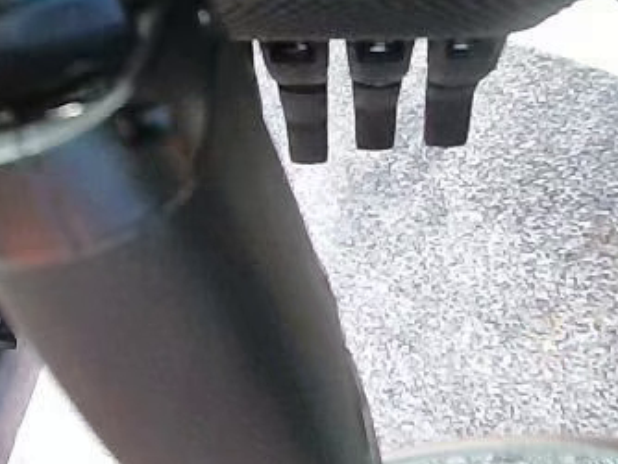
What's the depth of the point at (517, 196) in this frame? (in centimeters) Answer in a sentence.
The distance between the lens and the point at (517, 196) is 43.8 cm.
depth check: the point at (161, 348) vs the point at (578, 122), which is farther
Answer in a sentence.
For the point at (161, 348) versus the point at (578, 122), the deeper object is the point at (578, 122).
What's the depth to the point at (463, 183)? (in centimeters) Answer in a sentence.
Measured from the camera, the point at (463, 183) is 47.6 cm away.
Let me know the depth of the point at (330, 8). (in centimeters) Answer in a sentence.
From the lens, the point at (330, 8) is about 6.3 cm away.
